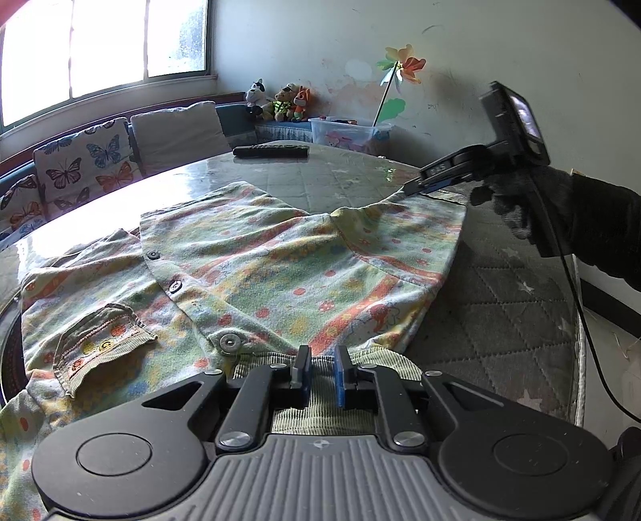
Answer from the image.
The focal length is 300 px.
Of the quilted bench at 501,289 and the spot at 427,71, the camera is farther from the spot at 427,71.
Of the spot at 217,357 and the printed shirt at 248,257, the camera is farther from the printed shirt at 248,257.
Of the spot at 358,338 and the spot at 152,132, the camera is farther from the spot at 152,132.
Of the spot at 334,291 and the spot at 254,125, the camera is farther from the spot at 254,125.
The camera is separated from the spot at 105,116 by 1617 mm.
